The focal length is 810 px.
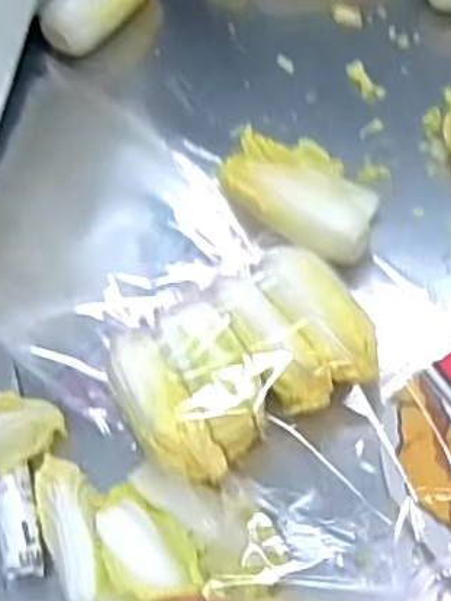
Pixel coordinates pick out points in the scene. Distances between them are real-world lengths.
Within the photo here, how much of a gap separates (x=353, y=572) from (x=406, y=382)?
0.140 meters

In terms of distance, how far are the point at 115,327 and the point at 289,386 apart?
0.154 m

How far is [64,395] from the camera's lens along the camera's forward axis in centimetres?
60.5

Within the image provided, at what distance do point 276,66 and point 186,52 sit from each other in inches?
3.31

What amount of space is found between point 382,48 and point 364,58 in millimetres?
18

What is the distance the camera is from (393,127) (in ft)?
2.255

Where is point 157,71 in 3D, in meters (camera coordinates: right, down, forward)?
(-0.057, -0.200, 0.762)

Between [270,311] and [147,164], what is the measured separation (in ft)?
0.705

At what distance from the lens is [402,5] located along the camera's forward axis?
751 millimetres

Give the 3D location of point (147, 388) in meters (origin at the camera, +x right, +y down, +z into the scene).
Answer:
(-0.052, 0.060, 0.550)

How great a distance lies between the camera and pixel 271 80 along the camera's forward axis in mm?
734

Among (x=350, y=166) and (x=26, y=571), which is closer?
(x=26, y=571)

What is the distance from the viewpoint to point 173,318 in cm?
57.0

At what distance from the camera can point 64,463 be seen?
573 millimetres

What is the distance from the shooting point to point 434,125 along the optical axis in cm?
67.9

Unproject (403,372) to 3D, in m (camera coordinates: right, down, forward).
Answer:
(0.128, 0.051, 0.567)

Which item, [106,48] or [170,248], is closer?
[170,248]

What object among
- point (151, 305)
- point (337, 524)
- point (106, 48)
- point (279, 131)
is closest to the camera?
point (337, 524)

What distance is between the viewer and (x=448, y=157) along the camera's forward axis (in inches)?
26.05

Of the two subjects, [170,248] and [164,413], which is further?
[170,248]

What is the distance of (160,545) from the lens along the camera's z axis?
0.532 meters

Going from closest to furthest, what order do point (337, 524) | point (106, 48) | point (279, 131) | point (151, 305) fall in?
point (337, 524)
point (151, 305)
point (279, 131)
point (106, 48)

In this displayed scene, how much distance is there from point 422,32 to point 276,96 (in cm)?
14.4
